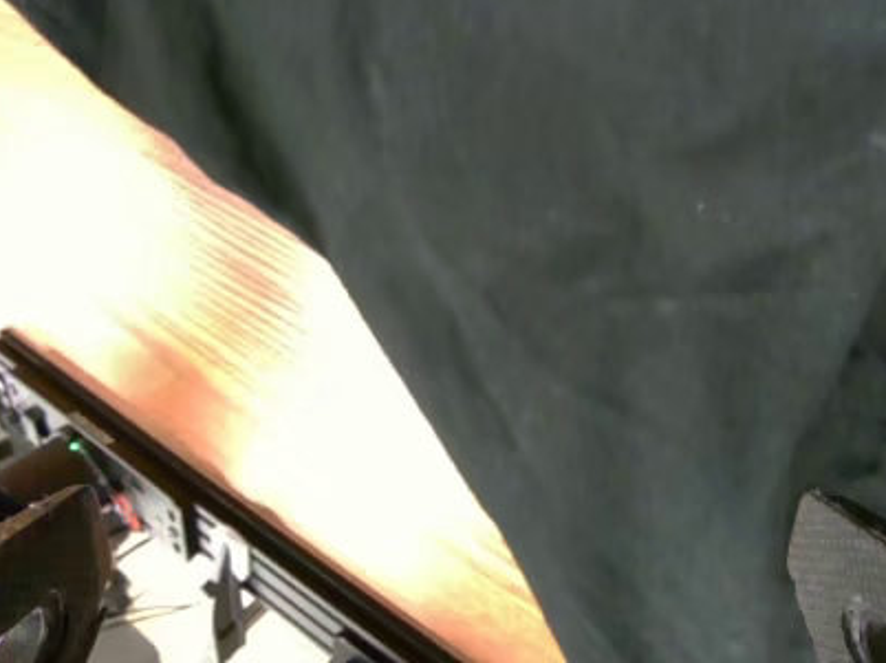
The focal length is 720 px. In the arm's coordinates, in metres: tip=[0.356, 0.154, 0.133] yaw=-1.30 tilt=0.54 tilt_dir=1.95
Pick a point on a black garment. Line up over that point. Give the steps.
Black garment: pixel (704, 135)
Spot straight below the gripper: (705, 208)
Error right in the picture ≈ -0.003 m
Error up in the picture ≈ 0.019 m
Picture right, in the arm's axes = (cos(yaw), sin(yaw)) = (cos(-1.30), sin(-1.30)) = (0.267, -0.964)
Picture up, in the arm's axes = (-sin(yaw), cos(yaw)) = (0.964, 0.267)
Move = error right × picture right + error up × picture up = -0.003 × (0.267, -0.964) + 0.019 × (0.964, 0.267) = (0.018, 0.008) m
Target = tip + move = (0.356, 0.154) + (0.018, 0.008) = (0.374, 0.162) m
Length of the move = √(0.018² + 0.008²) = 0.01970 m
Lined up to begin with (within 0.02 m)? 0.01970 < 0.02, so yes
